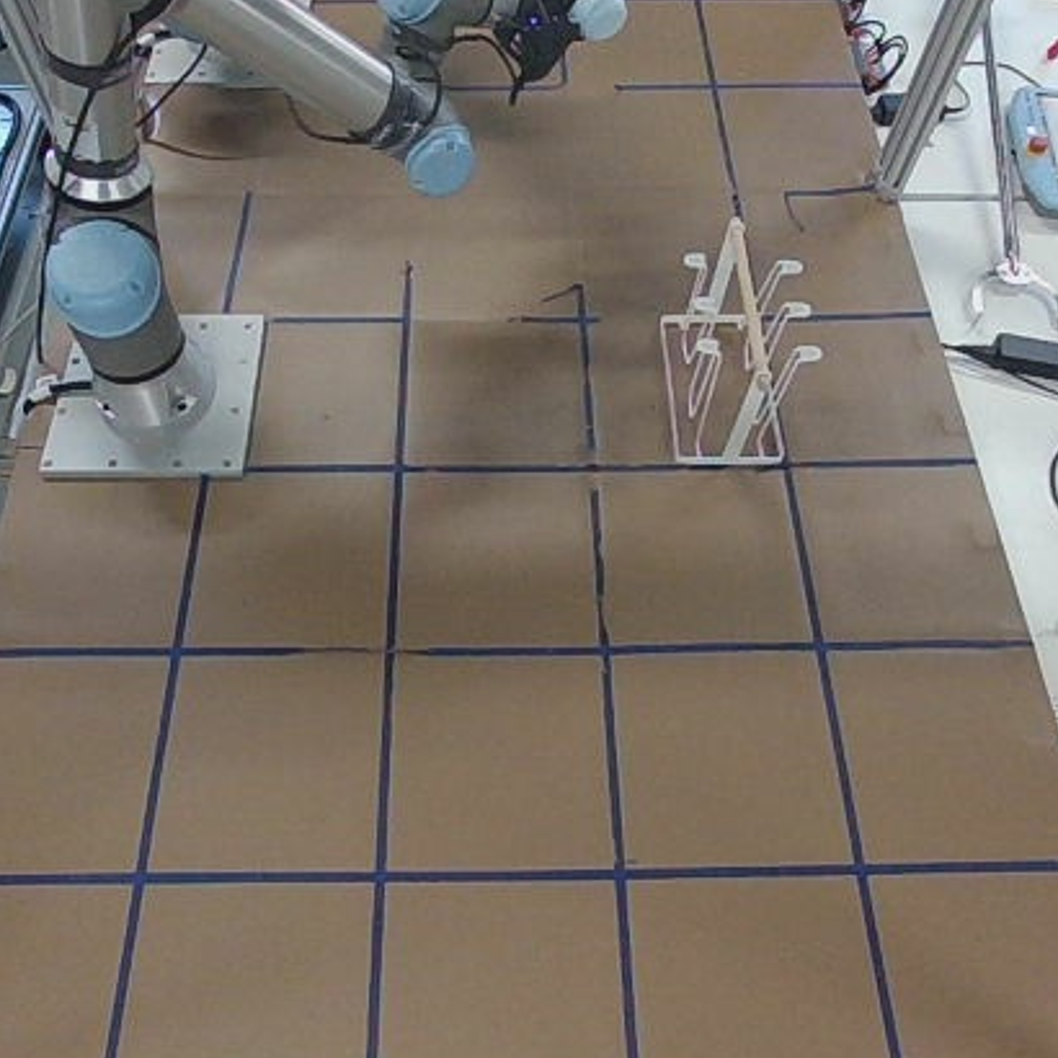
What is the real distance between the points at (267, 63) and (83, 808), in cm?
75.3
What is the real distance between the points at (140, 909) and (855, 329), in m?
1.104
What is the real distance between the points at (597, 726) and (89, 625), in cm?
58.2
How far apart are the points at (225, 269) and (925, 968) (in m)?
1.188
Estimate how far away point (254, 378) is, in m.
1.233
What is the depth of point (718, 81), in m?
1.543
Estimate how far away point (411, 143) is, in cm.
97.9
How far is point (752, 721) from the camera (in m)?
1.019
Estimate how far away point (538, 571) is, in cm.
111.1
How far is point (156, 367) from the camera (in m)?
1.116
